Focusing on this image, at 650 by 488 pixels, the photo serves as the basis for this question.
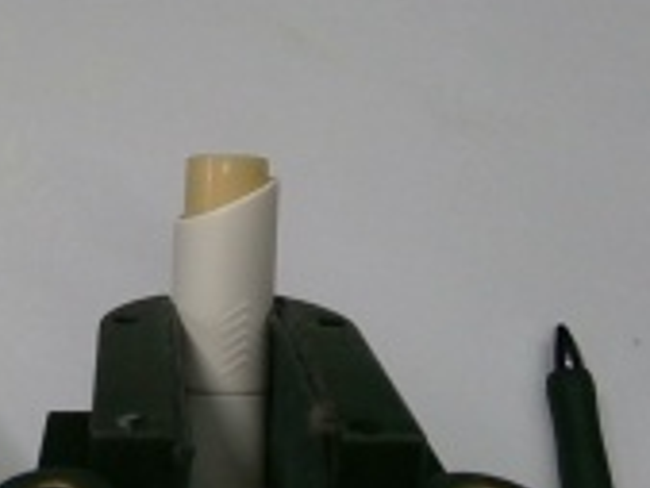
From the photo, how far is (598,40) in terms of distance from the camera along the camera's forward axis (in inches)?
13.43

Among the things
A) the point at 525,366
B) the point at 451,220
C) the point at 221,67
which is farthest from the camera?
the point at 221,67

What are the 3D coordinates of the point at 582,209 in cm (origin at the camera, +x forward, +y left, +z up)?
(28.8, -7.8, 1.0)

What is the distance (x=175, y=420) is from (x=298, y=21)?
0.966ft

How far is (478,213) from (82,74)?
0.523 feet

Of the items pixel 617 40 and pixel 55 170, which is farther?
pixel 617 40

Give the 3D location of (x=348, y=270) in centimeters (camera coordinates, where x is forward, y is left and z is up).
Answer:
(26.9, -0.6, -0.9)

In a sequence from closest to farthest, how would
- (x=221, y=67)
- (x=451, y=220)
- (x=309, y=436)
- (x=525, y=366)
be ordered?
(x=309, y=436), (x=525, y=366), (x=451, y=220), (x=221, y=67)

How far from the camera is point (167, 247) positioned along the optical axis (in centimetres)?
27.1

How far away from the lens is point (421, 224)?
281 millimetres

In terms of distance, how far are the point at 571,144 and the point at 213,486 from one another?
0.780 feet

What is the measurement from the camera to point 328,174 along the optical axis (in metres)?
0.295

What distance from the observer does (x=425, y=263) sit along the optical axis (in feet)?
0.891

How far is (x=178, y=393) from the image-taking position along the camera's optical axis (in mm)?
79

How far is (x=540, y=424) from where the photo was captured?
0.239 m

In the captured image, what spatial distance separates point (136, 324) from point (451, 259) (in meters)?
0.190

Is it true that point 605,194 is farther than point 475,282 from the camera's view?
Yes

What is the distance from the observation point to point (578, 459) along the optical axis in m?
0.222

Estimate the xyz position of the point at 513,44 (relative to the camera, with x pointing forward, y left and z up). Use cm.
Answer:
(33.9, -6.7, 7.4)

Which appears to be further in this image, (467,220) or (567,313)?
(467,220)

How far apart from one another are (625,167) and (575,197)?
0.071ft

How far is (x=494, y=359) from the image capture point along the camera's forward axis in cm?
25.1
